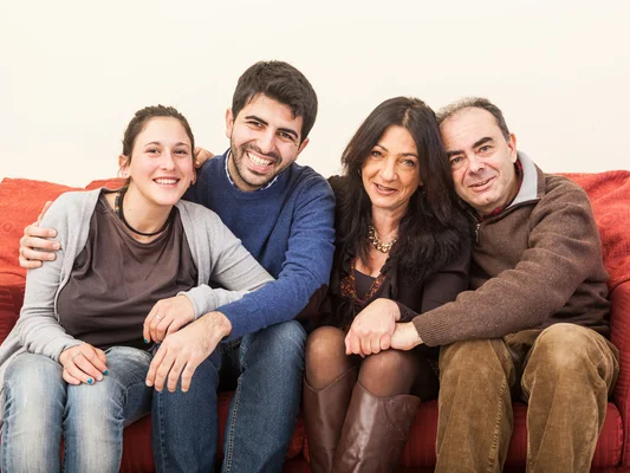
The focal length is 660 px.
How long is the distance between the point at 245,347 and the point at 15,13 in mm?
1920

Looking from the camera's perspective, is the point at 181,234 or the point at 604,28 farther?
the point at 604,28

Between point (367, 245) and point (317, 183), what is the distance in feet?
0.79

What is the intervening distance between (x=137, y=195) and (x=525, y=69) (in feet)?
5.48

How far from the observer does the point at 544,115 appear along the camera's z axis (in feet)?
8.73

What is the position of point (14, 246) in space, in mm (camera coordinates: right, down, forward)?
(-953, 32, 2089)

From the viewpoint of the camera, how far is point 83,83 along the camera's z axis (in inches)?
108

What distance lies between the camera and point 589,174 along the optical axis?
2304 millimetres

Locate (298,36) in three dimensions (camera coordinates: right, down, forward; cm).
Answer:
(-7, -80, 265)

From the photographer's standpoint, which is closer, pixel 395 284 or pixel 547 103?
pixel 395 284

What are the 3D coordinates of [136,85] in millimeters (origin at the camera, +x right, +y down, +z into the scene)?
(-737, -622, 2724)

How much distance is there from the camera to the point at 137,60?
271 centimetres

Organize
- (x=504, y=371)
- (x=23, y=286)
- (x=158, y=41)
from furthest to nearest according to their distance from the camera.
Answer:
(x=158, y=41) → (x=23, y=286) → (x=504, y=371)

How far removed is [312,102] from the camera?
1914mm

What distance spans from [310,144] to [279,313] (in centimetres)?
125

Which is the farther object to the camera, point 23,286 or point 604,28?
point 604,28

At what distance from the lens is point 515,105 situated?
8.69 ft

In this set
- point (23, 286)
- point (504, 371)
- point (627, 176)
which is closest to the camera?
point (504, 371)

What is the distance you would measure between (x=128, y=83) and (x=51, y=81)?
0.33 meters

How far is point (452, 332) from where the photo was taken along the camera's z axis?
1534 millimetres

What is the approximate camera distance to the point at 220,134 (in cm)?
273

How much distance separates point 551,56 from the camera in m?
2.62

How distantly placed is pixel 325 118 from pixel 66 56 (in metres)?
1.11
